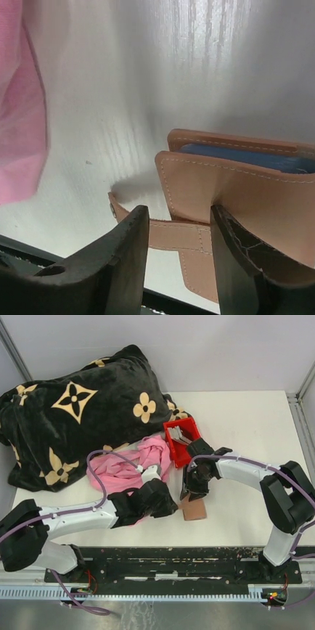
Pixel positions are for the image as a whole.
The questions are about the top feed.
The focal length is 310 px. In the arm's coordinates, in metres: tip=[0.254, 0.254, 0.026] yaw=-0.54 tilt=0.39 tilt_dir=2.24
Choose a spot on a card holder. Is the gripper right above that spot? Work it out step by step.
Card holder: pixel (253, 199)
Spot straight below the gripper: (184, 199)
Error right in the image ~ 0.032 m
Error up in the image ~ 0.016 m
Image right, in the arm's axes = (cos(yaw), sin(yaw)) = (cos(-0.54), sin(-0.54)) = (0.858, -0.514)
Image up, in the arm's axes = (-sin(yaw), cos(yaw)) = (0.514, 0.858)
Move = error right * image right + error up * image up = 0.032 * (0.858, -0.514) + 0.016 * (0.514, 0.858) = (0.036, -0.003) m
Target = tip + move = (0.254, 0.254) + (0.036, -0.003) = (0.290, 0.251) m
Length of the move = sqrt(0.036**2 + (-0.003)**2) = 0.036 m
Lined up (within 0.02 m)? 0.036 >= 0.02, so no
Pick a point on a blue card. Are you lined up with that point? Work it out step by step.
Blue card: pixel (238, 156)
Spot straight below the gripper: (184, 199)
Error right in the image ~ 0.022 m
Error up in the image ~ 0.028 m
Image right, in the arm's axes = (cos(yaw), sin(yaw)) = (cos(-0.54), sin(-0.54)) = (0.858, -0.514)
Image up, in the arm's axes = (-sin(yaw), cos(yaw)) = (0.514, 0.858)
Move = error right * image right + error up * image up = 0.022 * (0.858, -0.514) + 0.028 * (0.514, 0.858) = (0.033, 0.013) m
Target = tip + move = (0.254, 0.254) + (0.033, 0.013) = (0.287, 0.267) m
Length of the move = sqrt(0.033**2 + 0.013**2) = 0.035 m
Lined up (within 0.02 m)? 0.035 >= 0.02, so no
